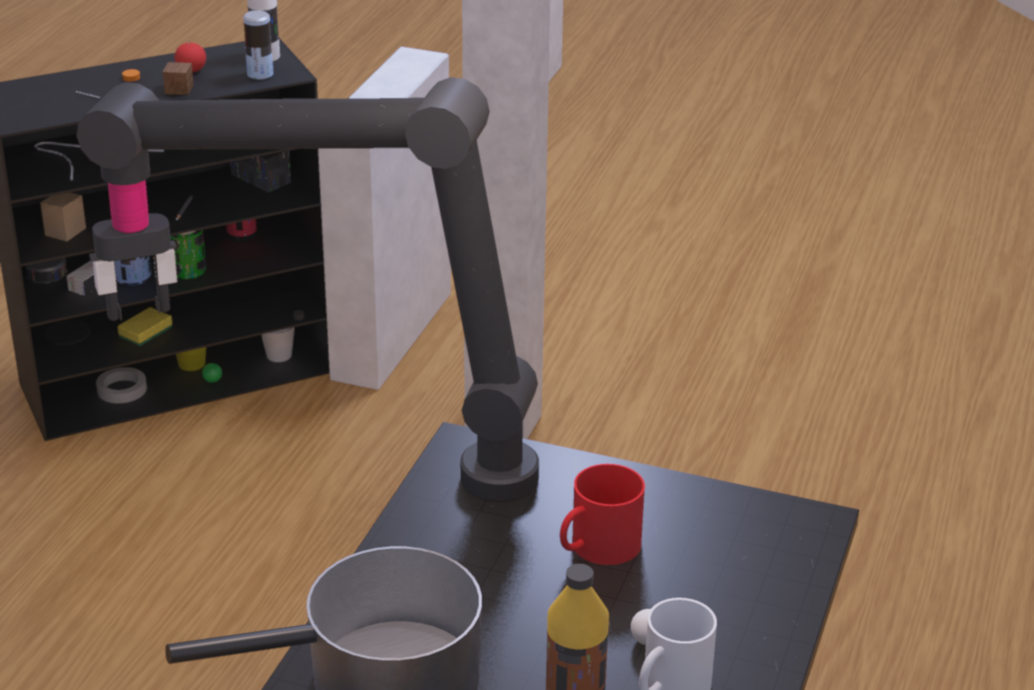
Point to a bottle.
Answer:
(577, 635)

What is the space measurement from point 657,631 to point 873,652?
1.381 m

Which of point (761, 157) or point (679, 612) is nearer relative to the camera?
point (679, 612)

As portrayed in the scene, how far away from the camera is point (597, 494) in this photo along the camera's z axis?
242.7cm

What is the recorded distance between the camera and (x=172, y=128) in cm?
233.6

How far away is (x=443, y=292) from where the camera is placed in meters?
4.475

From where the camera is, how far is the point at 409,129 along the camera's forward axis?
2.235 meters

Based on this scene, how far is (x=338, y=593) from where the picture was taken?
7.276ft

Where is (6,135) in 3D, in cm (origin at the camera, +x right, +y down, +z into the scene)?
(-98.8, -40.5, 361.9)

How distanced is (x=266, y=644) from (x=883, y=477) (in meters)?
2.124

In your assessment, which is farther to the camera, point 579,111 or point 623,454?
point 579,111

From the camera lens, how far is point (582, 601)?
6.741 feet

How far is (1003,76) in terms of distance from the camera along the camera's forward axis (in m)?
5.658

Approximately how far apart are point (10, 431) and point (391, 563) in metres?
2.027

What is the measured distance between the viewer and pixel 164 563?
11.994ft

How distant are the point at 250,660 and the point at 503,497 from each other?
3.657ft

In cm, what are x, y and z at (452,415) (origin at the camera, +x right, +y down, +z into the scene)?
(-14.1, 15.5, 409.7)

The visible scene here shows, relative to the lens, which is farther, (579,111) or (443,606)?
(579,111)
